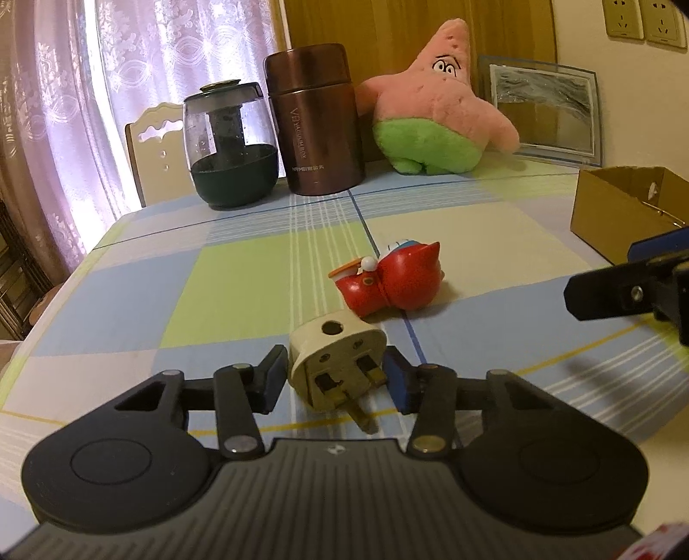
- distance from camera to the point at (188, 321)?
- 22.9 centimeters.
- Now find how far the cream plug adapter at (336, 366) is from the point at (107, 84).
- 150.5 centimeters.
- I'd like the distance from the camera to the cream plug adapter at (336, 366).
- 13.7 centimeters.
